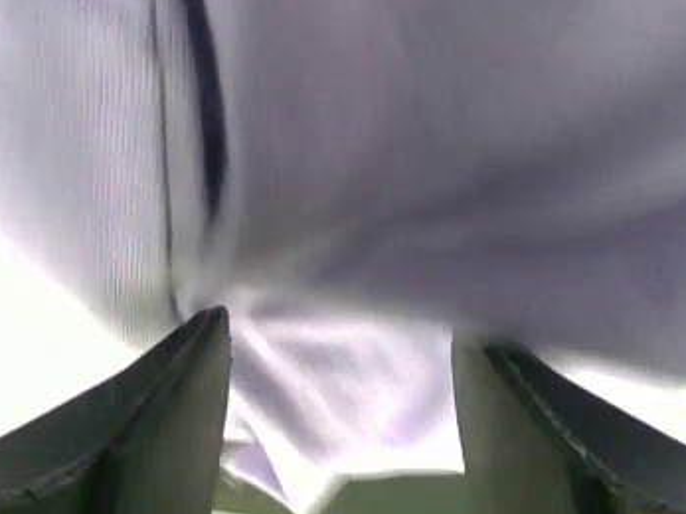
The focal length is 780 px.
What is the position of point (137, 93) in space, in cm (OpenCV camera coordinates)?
(-3.0, -2.4, 11.3)

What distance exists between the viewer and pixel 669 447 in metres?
0.080

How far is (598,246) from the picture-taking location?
0.127 meters

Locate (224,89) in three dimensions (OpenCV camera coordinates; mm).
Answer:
(-17, -24, 113)

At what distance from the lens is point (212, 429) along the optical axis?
124 millimetres

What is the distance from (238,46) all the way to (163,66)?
11 millimetres

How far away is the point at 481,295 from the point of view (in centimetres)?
13.5

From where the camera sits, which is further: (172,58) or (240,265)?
(240,265)

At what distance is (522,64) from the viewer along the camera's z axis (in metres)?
0.102

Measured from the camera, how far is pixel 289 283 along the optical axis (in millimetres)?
147

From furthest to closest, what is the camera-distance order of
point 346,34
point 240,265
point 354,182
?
1. point 240,265
2. point 354,182
3. point 346,34

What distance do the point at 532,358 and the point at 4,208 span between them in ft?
0.324

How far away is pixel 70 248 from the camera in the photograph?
0.147 metres

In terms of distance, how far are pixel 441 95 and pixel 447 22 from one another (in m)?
0.012

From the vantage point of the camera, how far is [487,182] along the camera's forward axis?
121 millimetres

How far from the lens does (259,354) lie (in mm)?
167

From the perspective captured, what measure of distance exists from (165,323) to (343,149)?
63 millimetres

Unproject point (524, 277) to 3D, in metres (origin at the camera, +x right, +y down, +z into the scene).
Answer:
(0.031, 0.003, 0.132)

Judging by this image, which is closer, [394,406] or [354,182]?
[354,182]

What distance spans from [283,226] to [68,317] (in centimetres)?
8.0

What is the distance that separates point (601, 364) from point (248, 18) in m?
0.083

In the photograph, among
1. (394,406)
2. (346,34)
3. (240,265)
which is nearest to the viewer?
(346,34)

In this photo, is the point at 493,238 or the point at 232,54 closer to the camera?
the point at 232,54
